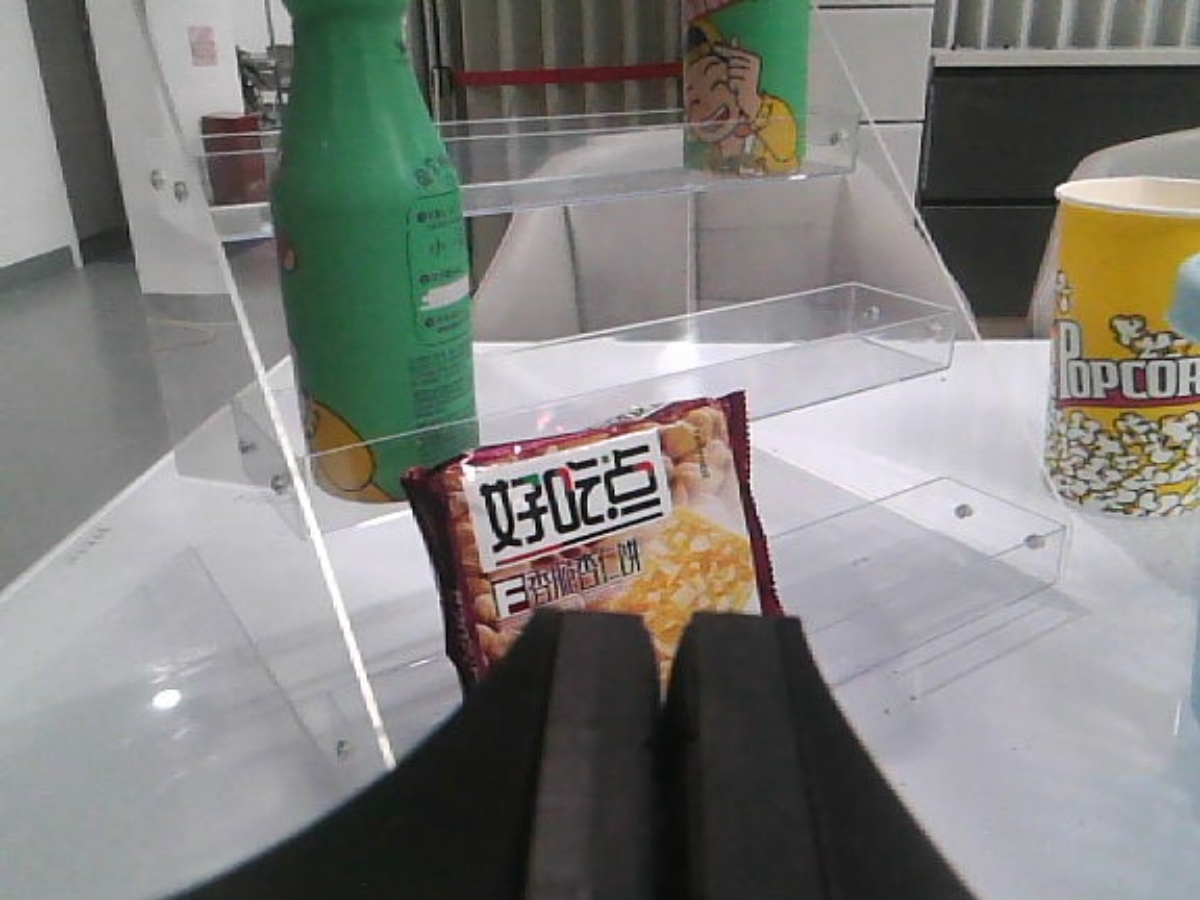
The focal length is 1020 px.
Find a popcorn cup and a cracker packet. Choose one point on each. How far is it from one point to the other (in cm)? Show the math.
Popcorn cup: at (1132, 415), depth ≈ 56.6 cm
Cracker packet: at (628, 515), depth ≈ 37.9 cm
Difference in the image plane ≈ 27.4 cm
Depth difference = 56.6 - 37.9 = 18.7 cm
Total distance = sqrt(difference in the image plane^2 + depth difference^2) = sqrt(27.4^2 + 18.7^2) = 33.2 cm
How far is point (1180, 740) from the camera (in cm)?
40.8
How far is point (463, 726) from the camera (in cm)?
8.9
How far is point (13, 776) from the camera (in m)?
0.394
